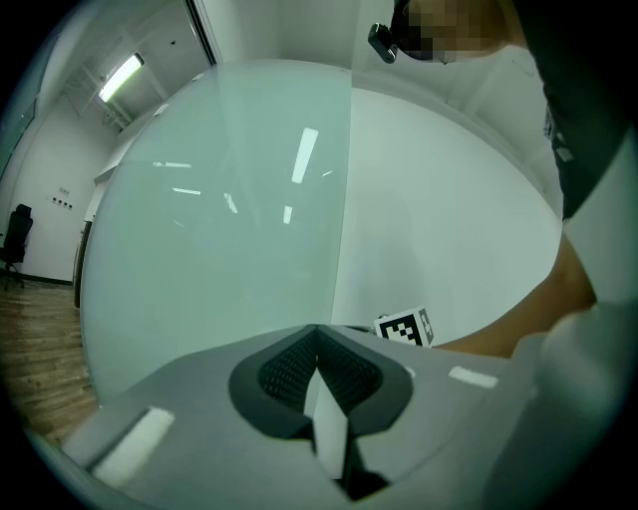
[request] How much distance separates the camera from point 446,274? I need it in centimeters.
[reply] 38.9
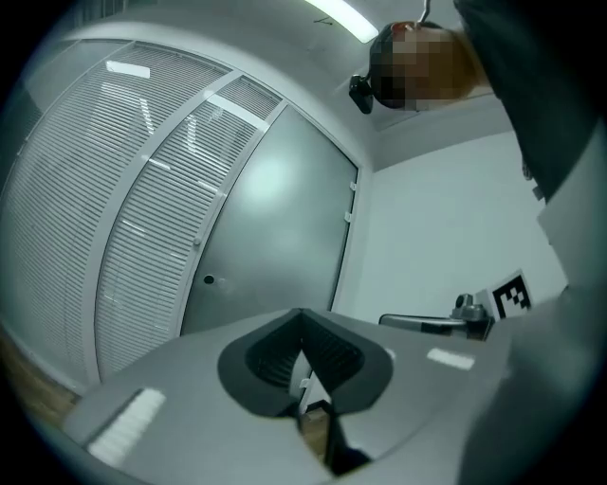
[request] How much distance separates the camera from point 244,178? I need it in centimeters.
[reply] 66.7
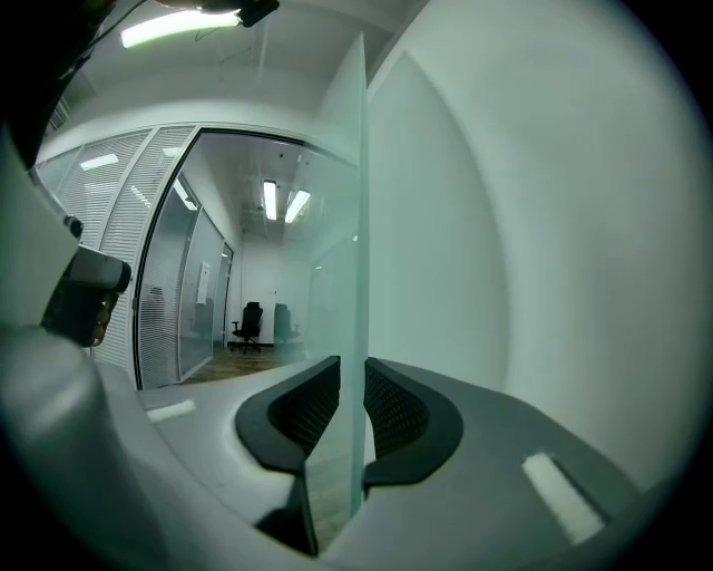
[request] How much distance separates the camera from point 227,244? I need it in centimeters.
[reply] 284.4
